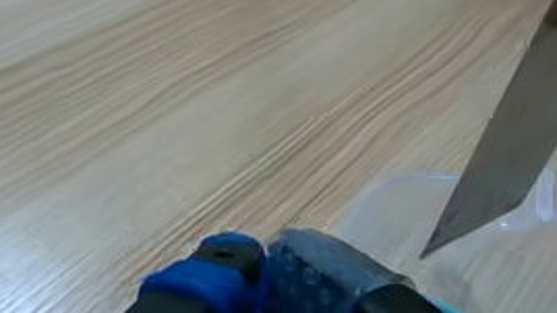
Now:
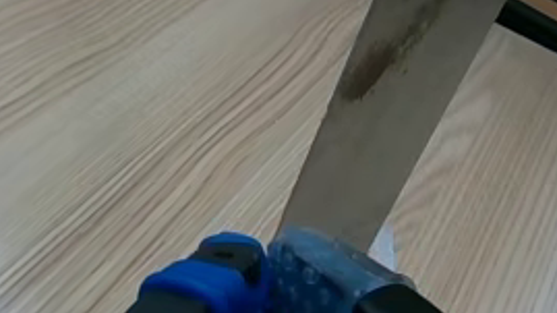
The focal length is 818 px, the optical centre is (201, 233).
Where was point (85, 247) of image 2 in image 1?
[271, 185]
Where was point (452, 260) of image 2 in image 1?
out of view
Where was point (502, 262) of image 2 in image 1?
out of view
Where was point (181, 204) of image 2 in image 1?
[351, 157]
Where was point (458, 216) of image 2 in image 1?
out of view
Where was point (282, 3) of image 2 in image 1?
out of view
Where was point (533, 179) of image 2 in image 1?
out of view
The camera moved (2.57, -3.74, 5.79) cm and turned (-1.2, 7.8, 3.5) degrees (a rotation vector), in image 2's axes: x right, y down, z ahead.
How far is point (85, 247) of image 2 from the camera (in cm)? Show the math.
Same point in image 1: (271, 185)
Lens distortion: small
With the camera's turn undone = (271, 185) rotated by (1.2, -7.8, -3.5) degrees = (156, 167)
Disparity in y = 167 − 247 = -80 px
Pixels from centre = 167 − 233 = -66 px
Depth = (focal length × move down − pixels from centre × move ahead) / disparity = (818 × (-3.74) − (-66) × 5.79) / (-80) = (-3059.32 − (-382.14)) / (-80) = -2677.18 / (-80) = 33.5 cm
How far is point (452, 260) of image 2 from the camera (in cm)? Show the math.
Same point in image 1: out of view, so can't triangulate
Depth ≈ 38.1 cm
